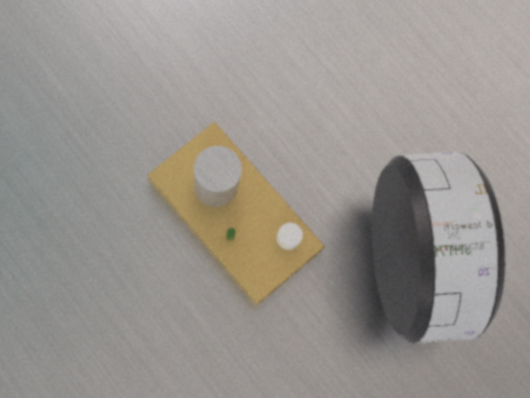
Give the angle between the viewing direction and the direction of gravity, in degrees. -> About 15°.
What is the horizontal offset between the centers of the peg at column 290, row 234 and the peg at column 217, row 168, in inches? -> About 1.8 inches.
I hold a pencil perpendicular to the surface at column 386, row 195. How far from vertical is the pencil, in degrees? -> About 90°.
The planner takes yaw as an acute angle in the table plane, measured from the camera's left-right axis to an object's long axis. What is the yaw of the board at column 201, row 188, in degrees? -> About 49°.
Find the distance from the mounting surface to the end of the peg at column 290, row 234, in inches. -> About 0.3 inches.
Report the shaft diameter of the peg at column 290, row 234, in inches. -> About 0.5 inches.
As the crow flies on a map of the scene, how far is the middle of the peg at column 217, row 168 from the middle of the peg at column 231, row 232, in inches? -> About 1.1 inches.
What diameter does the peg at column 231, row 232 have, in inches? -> About 0.2 inches.
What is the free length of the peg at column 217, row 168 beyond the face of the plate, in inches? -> About 1.2 inches.
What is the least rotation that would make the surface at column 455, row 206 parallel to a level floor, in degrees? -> About 12°.
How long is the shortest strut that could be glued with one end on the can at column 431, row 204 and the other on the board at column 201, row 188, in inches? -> About 1.0 inches.
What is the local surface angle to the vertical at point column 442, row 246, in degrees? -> About 81°.
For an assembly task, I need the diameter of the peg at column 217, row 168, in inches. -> About 0.9 inches.
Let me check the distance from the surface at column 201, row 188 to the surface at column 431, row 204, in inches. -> About 4.1 inches.
